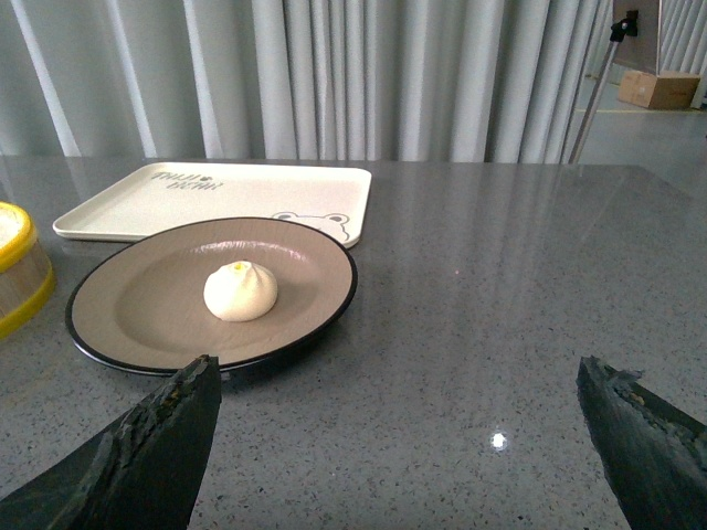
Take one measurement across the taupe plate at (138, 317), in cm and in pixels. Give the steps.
Real size ~ 21.3 cm
Edges: (68, 325), (355, 268)
Size in the image = sqrt((355 - 68)**2 + (325 - 268)**2) = 293 px
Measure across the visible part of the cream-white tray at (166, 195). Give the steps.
Real size ~ 37.3 cm
Edges: (88, 200), (365, 207)
Size in the image = sqrt((365 - 88)**2 + (207 - 200)**2) = 277 px
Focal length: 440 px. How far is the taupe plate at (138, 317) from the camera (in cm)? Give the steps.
Depth = focal length * real size / size in the image = 440 * 21.3 / 293 = 32.0 cm
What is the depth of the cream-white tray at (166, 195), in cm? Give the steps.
Depth = focal length * real size / size in the image = 440 * 37.3 / 277 = 59.2 cm
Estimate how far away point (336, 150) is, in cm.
79.3
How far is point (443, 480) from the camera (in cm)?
25.2
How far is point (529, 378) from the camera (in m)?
0.324
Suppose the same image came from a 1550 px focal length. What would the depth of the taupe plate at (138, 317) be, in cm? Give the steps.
Depth = focal length * real size / size in the image = 1550 * 21.3 / 293 = 112.7 cm
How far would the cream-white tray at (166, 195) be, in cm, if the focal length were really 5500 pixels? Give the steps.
Depth = focal length * real size / size in the image = 5500 * 37.3 / 277 = 740.6 cm
